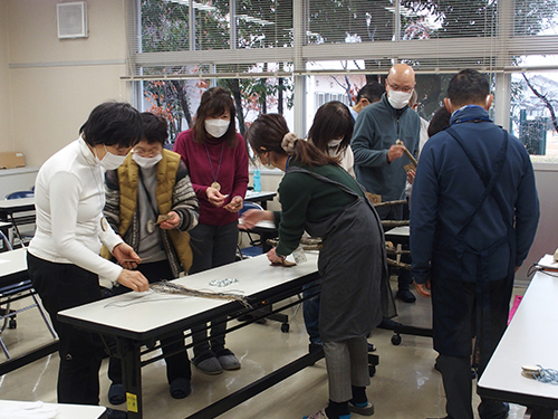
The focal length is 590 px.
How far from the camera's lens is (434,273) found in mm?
2592

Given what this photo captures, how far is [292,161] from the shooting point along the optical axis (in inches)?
102

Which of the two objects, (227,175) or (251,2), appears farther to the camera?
(251,2)

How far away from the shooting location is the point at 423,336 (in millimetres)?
3905

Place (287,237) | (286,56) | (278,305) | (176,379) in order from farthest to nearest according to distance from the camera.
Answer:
(286,56) → (278,305) → (176,379) → (287,237)

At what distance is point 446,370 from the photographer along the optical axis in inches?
102

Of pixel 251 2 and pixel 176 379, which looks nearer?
pixel 176 379

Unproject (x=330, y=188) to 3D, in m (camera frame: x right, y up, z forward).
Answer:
(0.22, 0.09, 2.55)

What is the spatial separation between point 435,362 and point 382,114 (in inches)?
63.5

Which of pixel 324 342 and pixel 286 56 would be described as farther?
pixel 286 56

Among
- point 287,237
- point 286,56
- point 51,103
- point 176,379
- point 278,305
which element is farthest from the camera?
point 51,103

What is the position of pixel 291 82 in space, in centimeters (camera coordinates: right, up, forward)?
(14, 136, 630)

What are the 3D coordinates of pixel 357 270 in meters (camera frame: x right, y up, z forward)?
(0.34, -0.27, 2.56)

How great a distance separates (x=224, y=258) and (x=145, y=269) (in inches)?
21.1

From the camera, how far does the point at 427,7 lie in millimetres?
5533

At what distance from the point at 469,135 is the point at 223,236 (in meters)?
1.49

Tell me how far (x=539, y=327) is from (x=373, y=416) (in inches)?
43.6

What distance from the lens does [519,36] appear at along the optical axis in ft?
17.1

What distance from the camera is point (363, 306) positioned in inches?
102

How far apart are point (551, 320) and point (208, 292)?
135 centimetres

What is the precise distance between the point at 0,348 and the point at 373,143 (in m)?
2.78

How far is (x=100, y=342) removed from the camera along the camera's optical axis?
2.42 m

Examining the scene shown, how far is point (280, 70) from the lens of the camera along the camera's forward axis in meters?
6.24
